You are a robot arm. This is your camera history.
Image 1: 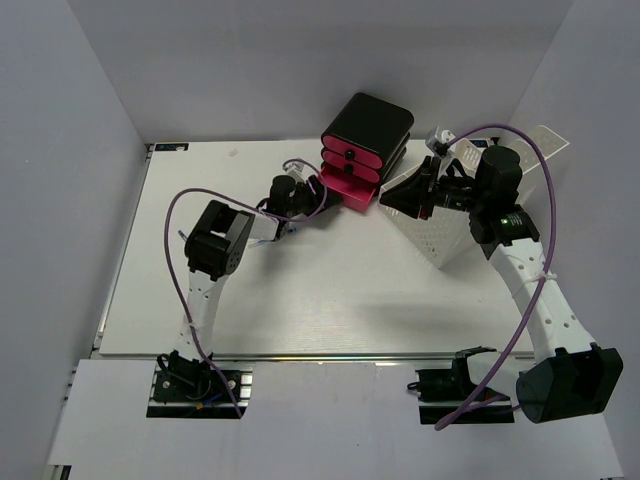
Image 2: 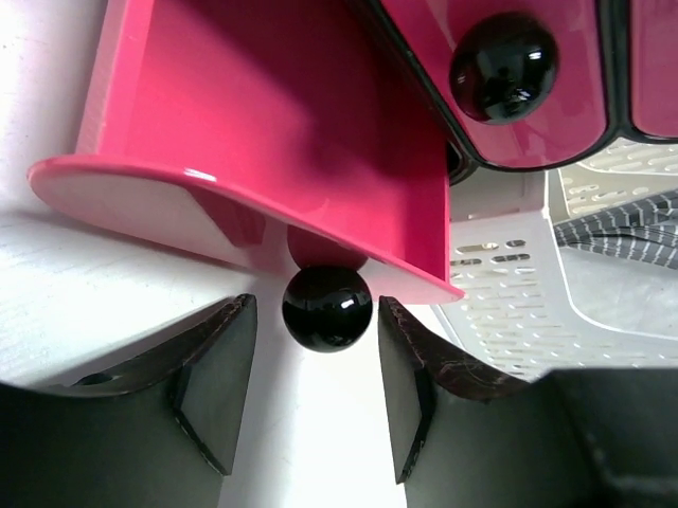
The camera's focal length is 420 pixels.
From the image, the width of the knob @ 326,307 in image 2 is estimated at 2.9 centimeters.
